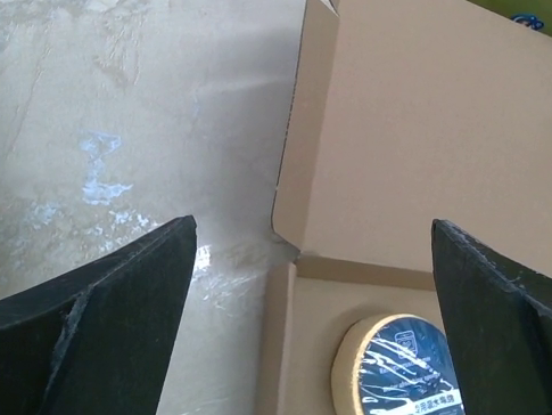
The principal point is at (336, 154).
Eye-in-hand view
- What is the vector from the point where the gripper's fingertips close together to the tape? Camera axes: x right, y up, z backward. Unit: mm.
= (58, -138, -180)
